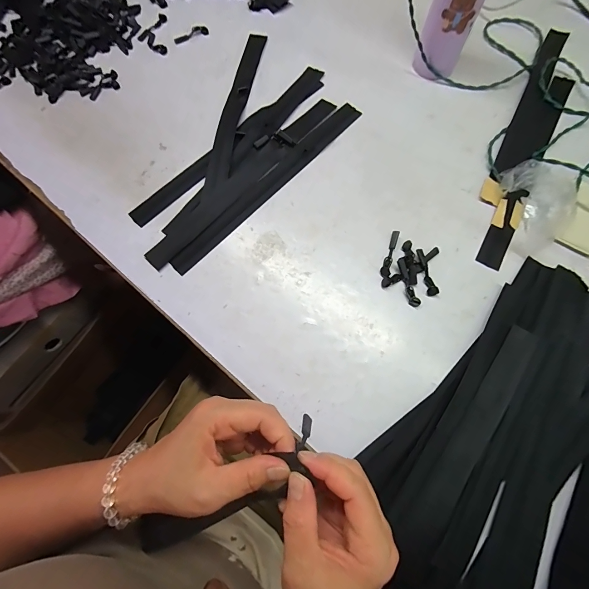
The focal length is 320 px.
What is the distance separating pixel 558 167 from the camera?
1.353 feet

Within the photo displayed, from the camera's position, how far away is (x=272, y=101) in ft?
1.592

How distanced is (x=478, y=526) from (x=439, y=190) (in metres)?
0.396

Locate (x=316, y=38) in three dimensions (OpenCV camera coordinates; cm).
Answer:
(3.7, -42.4, 52.7)

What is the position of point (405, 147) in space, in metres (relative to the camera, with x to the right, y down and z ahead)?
(0.162, -0.215, 0.465)

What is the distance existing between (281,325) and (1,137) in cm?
51.3

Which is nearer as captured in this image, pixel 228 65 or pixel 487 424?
pixel 487 424

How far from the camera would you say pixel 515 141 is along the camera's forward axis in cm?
44.9

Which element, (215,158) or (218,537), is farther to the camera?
(215,158)

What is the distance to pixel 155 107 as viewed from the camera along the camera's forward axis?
1.583 ft

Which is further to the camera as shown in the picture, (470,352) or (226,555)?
(470,352)

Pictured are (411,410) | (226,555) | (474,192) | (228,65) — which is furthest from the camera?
(228,65)

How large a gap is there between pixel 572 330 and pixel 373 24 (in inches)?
21.75

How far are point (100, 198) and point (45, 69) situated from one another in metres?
0.268

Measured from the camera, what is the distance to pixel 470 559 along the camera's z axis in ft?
1.034

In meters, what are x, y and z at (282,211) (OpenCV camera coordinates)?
(-0.017, -0.114, 0.434)

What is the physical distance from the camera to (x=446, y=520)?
315 mm

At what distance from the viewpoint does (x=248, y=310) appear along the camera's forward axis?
0.397 m

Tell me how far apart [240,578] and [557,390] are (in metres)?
0.377

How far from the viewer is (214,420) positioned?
23.0 centimetres

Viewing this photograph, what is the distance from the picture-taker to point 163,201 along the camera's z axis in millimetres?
442

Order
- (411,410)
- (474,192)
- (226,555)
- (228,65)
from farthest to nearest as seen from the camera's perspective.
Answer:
1. (228,65)
2. (474,192)
3. (411,410)
4. (226,555)

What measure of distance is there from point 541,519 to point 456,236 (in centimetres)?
32.1
